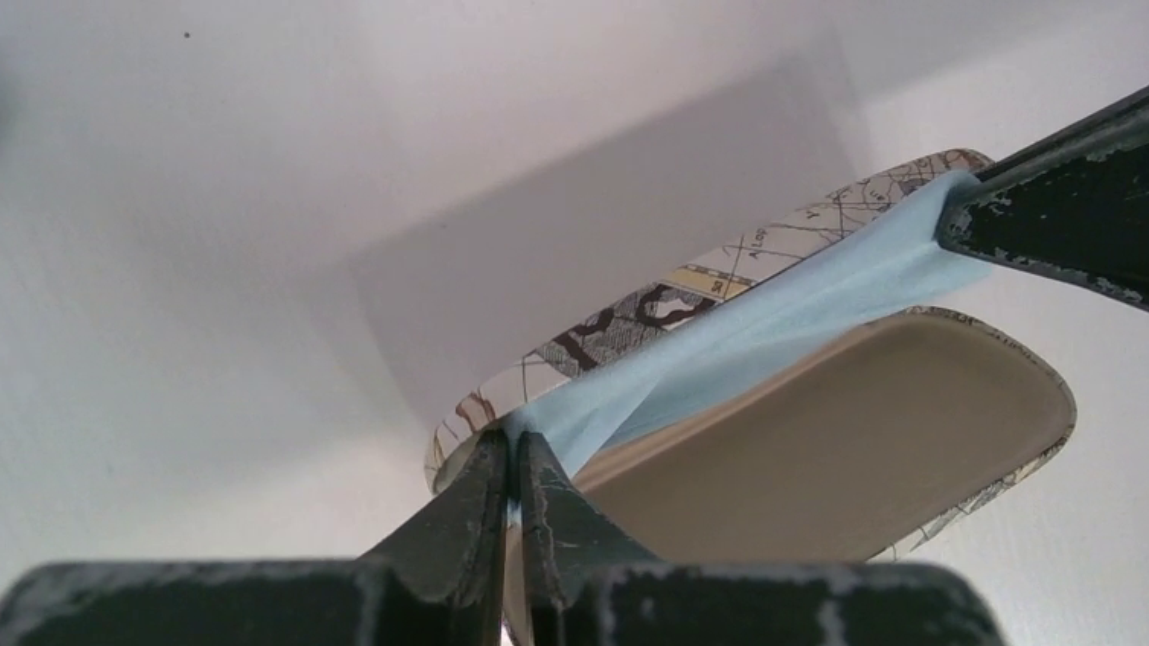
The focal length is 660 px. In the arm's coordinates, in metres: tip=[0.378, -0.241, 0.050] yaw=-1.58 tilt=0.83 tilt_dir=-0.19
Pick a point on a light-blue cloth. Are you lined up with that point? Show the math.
Light-blue cloth: pixel (886, 270)
Going straight down, the gripper lands at: (487, 423)
Gap right in the image ≈ 0.090 m
Gap up in the image ≈ 0.041 m
Image right, in the arm's axes = (cos(yaw), sin(yaw)) = (cos(-1.58), sin(-1.58)) = (-0.009, -1.000)
Image up, in the arm's axes = (-sin(yaw), cos(yaw)) = (1.000, -0.009)
Move = gap right × image right + gap up × image up = 0.090 × (-0.009, -1.000) + 0.041 × (1.000, -0.009) = (0.040, -0.090) m
New position = tip + move = (0.378, -0.241) + (0.040, -0.090) = (0.418, -0.331) m
Distance to move = √(0.040² + (-0.090)²) = 0.098 m
Lined up (within 0.02 m)? 0.098 ≥ 0.02, so no
